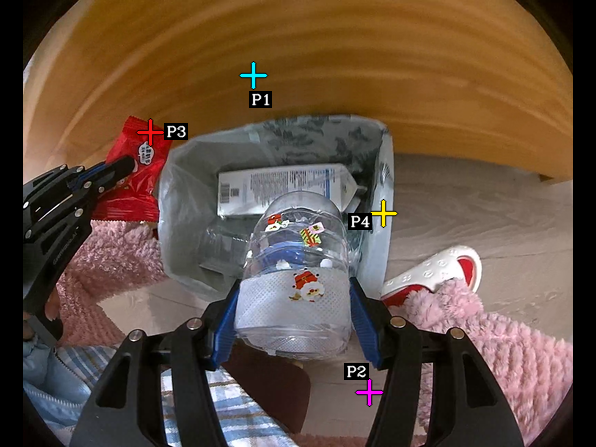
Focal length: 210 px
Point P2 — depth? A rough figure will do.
362mm
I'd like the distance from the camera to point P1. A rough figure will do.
128mm
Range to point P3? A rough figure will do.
135mm
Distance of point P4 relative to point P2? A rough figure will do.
445mm
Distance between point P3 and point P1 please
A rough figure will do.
98mm
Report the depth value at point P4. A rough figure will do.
183mm
